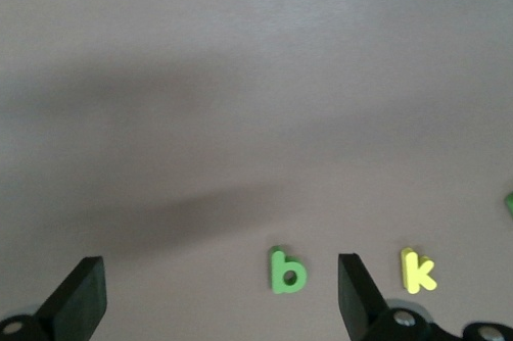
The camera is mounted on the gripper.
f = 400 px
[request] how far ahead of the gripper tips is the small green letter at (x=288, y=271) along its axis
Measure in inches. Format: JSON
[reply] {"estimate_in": 4.4}
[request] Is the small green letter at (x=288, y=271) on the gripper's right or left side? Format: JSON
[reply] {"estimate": "right"}
